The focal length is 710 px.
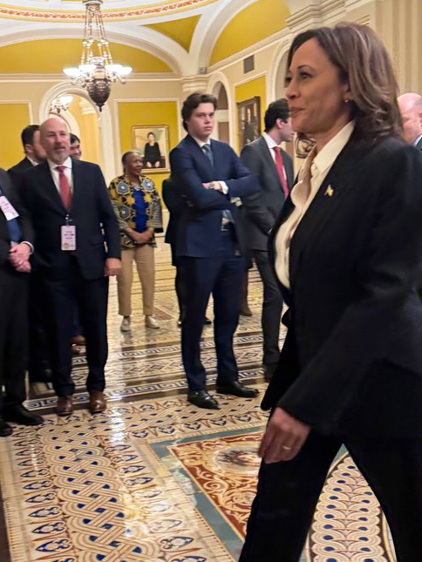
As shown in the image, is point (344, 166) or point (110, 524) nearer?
point (344, 166)

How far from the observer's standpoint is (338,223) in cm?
137

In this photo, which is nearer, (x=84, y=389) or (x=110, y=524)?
(x=110, y=524)

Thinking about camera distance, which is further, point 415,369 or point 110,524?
point 110,524

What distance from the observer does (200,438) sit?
3705 mm

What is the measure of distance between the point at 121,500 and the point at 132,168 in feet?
13.6

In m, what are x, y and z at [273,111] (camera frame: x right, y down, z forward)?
(0.41, -1.11, 4.75)

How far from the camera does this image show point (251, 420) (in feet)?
12.9

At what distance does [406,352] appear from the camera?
1.40 meters

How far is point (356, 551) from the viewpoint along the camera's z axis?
2523 mm

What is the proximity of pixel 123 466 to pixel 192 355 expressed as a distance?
104 cm

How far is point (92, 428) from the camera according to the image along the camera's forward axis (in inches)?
155

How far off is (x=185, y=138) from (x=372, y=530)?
233 centimetres

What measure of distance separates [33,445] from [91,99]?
11781 mm

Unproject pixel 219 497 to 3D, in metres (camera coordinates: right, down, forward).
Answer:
(0.03, 0.91, 3.00)

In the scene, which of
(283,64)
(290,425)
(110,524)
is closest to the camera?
(290,425)

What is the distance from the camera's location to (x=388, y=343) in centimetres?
137

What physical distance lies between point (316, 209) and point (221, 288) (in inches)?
115

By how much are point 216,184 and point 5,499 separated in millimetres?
2067

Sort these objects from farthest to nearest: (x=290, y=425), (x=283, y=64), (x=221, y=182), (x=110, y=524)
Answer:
(x=283, y=64)
(x=221, y=182)
(x=110, y=524)
(x=290, y=425)

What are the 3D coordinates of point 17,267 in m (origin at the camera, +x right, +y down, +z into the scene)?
(-1.04, -0.07, 3.82)

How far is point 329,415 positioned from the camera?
1361mm

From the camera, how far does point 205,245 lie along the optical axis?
4.18 meters
